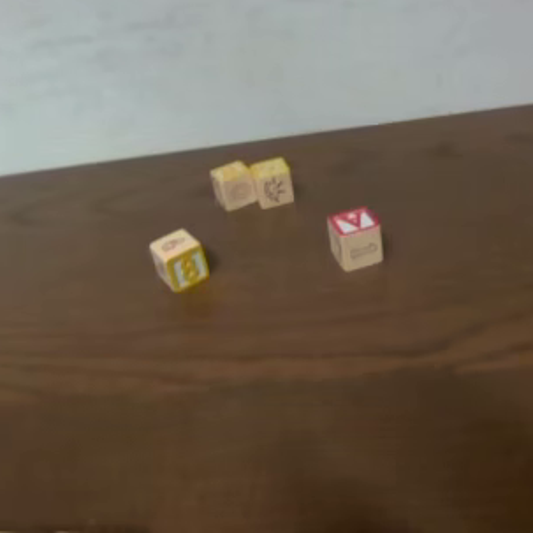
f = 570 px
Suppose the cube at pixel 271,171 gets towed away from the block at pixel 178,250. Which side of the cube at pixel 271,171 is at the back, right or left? Left
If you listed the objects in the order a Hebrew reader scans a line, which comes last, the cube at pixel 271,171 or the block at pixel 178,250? The block
